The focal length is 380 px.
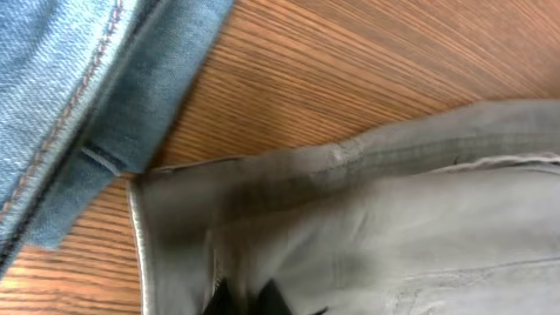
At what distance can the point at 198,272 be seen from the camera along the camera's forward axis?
0.149 meters

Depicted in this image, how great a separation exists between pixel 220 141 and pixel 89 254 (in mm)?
63

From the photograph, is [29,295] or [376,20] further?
[376,20]

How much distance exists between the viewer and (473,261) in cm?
22.3

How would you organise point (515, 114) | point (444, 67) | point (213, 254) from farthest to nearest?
point (515, 114)
point (444, 67)
point (213, 254)

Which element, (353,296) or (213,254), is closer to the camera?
(213,254)

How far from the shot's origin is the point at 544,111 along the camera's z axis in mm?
257

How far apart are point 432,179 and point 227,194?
0.363ft

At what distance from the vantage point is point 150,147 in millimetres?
117

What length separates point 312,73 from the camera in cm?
16.7

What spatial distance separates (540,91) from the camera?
0.266 m

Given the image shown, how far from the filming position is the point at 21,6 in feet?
0.199

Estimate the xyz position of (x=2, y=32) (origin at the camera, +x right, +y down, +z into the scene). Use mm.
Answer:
(-45, -21, 59)

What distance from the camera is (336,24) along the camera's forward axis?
169 millimetres

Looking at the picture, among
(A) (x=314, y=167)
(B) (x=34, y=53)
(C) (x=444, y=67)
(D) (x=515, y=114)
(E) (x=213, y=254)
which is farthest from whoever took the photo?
(D) (x=515, y=114)

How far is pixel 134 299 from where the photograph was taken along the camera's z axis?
0.467 feet

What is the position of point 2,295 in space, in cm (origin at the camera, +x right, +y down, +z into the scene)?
(-9.2, 4.6, 11.8)

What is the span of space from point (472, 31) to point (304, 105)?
117 millimetres

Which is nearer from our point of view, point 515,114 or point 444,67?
point 444,67

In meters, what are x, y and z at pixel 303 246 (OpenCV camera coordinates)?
(0.010, 0.039, 0.170)

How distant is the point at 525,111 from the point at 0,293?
0.287 meters

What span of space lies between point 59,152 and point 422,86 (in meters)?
0.183

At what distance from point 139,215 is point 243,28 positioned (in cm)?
8.1
